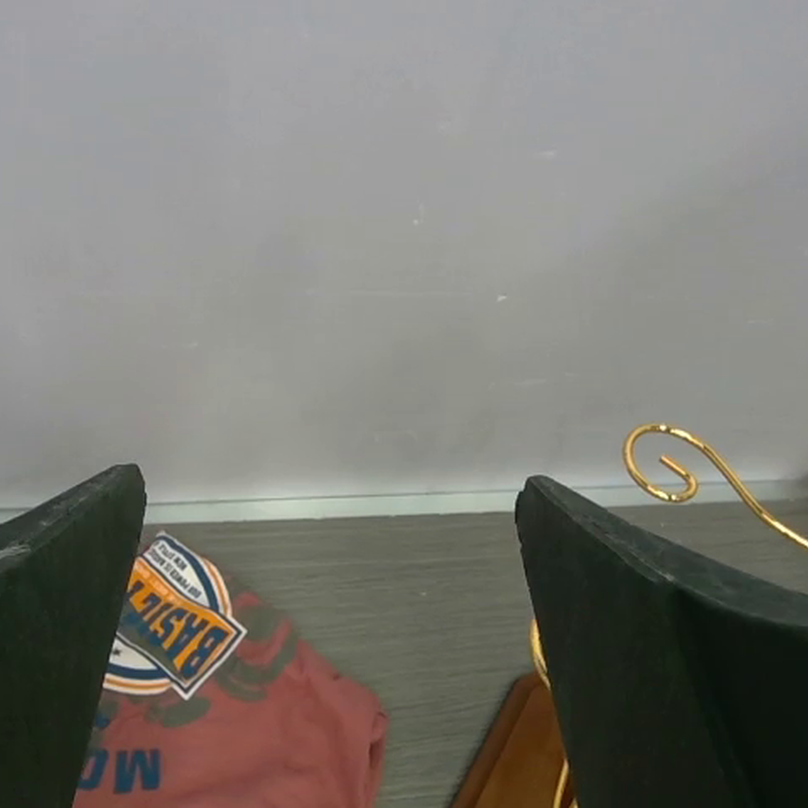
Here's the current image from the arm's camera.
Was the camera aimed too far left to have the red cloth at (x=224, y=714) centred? no
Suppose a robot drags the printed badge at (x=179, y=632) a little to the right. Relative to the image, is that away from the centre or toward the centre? toward the centre
